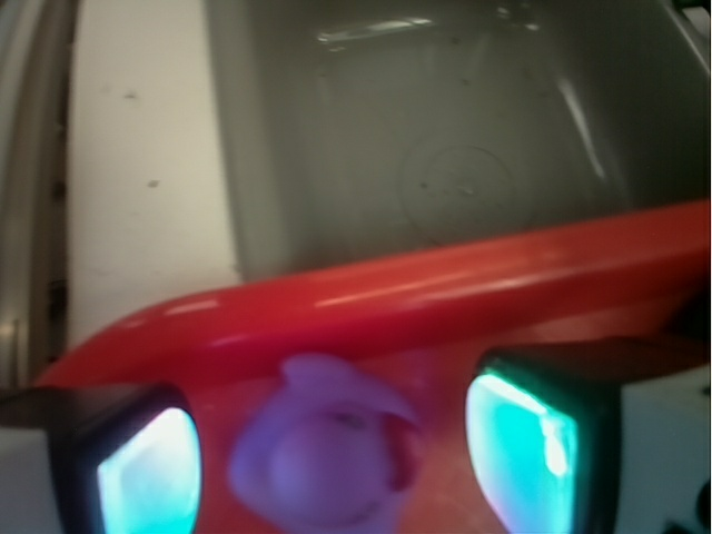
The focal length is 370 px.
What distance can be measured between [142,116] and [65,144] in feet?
0.078

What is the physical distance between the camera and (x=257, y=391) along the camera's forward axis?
0.076 metres

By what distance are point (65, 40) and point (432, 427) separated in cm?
15.6

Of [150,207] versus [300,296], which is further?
[150,207]

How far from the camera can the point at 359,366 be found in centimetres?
7.6

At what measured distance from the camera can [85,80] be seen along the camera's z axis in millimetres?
104

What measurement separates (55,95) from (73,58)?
0.015 meters

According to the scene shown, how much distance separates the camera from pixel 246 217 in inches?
3.68

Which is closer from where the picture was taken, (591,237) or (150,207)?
(591,237)

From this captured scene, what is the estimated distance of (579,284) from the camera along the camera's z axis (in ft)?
0.229

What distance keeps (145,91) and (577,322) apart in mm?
129

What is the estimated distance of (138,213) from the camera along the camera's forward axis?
0.093 meters

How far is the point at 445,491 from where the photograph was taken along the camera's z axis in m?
0.072

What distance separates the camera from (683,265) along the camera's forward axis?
0.070 meters

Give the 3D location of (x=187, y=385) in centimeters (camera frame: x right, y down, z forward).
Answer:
(-3.1, 2.3, 7.3)

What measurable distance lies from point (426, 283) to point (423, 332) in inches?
0.47

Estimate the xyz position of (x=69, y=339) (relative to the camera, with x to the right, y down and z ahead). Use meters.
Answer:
(-0.064, 0.016, 0.084)

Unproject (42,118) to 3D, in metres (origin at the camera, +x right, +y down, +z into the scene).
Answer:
(-0.086, -0.045, 0.099)

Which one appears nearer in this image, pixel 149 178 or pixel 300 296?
pixel 300 296

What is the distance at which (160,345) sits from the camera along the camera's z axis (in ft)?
0.211

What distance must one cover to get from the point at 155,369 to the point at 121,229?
0.143 feet
